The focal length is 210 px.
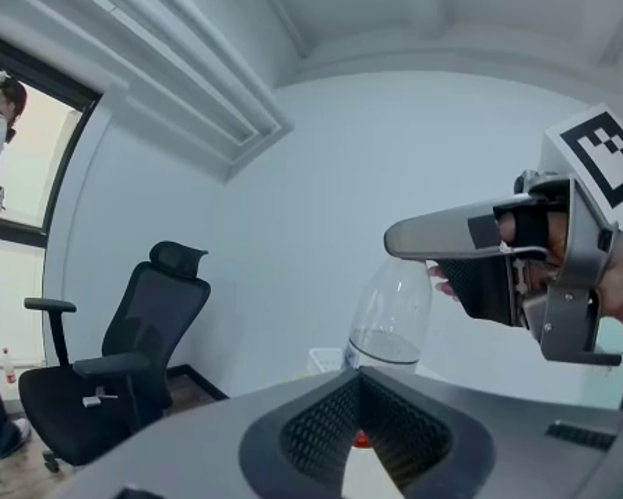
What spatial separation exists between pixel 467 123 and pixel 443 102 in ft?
0.69

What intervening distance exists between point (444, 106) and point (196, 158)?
5.351 ft

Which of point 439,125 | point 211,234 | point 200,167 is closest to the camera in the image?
point 439,125

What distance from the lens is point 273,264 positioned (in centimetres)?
126.8

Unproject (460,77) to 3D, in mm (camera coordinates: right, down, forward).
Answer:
(871, -1136, 928)

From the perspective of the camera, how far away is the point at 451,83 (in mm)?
949

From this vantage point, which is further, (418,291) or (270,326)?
(270,326)

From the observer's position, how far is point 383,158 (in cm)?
106.3

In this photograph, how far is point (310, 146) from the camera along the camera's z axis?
4.324ft

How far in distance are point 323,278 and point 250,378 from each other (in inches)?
31.80

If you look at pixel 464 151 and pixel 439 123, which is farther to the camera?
pixel 439 123

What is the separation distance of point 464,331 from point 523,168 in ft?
2.87

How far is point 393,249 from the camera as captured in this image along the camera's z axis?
0.14 m

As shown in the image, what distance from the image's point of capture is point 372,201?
1.05m

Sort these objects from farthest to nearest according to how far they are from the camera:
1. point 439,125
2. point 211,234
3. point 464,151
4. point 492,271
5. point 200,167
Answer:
point 211,234 > point 200,167 > point 439,125 > point 464,151 > point 492,271

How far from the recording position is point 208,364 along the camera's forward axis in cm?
141.8

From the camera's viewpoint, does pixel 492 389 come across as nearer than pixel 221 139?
Yes

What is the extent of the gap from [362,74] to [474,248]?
1.75m

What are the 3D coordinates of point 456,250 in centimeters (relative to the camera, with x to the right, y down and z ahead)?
(8.3, 0.0, 10.4)

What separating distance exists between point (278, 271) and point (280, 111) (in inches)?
40.83

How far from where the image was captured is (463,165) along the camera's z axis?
0.85 meters

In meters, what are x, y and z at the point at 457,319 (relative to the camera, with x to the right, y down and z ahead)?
(0.626, 0.306, 0.746)

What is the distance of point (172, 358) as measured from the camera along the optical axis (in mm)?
1428
